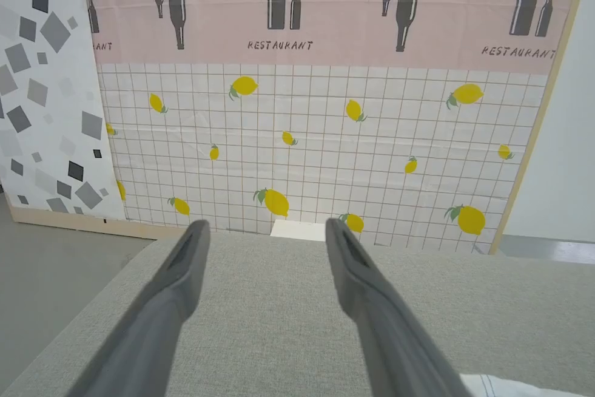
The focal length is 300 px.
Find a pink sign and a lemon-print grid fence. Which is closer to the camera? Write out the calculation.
Pink sign: pixel (492, 35), depth ≈ 69.9 cm
Lemon-print grid fence: pixel (339, 175), depth ≈ 91.0 cm
Comparison: 69.9 < 91.0
Answer: pink sign
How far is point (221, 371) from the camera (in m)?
0.260
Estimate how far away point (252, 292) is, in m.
0.355
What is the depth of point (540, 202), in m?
0.987
